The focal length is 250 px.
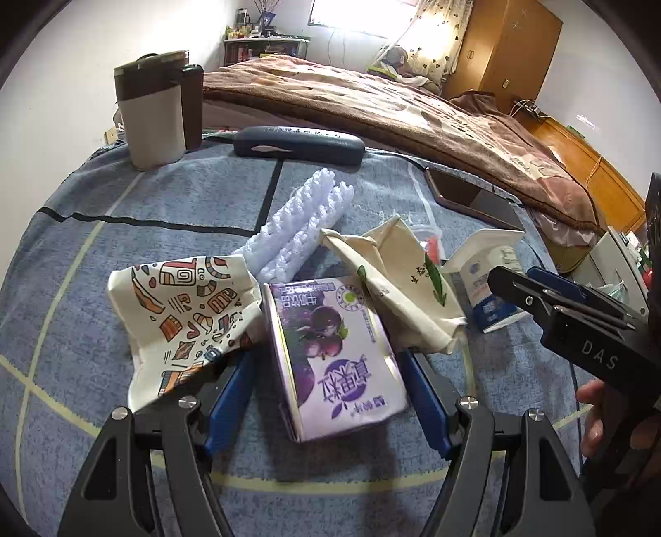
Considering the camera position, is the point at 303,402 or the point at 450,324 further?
the point at 450,324

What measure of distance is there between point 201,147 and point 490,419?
0.338 meters

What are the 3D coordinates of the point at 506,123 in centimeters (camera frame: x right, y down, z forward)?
(122.8, -111.2, 115.0)

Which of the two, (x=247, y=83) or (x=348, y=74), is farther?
(x=348, y=74)

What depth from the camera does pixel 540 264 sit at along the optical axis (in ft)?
0.730

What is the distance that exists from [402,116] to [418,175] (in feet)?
2.025

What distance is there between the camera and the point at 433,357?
149mm

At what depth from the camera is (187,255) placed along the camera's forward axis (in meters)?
0.159

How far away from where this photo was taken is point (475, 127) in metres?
1.043

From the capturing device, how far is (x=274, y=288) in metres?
0.113

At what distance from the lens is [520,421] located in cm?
6.3

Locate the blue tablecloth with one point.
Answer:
(82, 256)

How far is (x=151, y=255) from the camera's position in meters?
0.152

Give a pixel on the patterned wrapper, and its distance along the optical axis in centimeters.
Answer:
[186,318], 11.3 centimeters

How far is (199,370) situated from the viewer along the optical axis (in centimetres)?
9.9

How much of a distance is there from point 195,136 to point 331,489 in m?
0.301

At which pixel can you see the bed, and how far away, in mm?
[372,95], 815 mm

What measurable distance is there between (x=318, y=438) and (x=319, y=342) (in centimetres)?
3.9

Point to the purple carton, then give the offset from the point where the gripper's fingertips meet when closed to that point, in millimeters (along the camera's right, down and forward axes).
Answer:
[334,355], offset (3, -6, -29)

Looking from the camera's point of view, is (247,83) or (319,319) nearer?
(319,319)

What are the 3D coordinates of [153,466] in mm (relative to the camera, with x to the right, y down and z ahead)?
(-88, 92, 82)
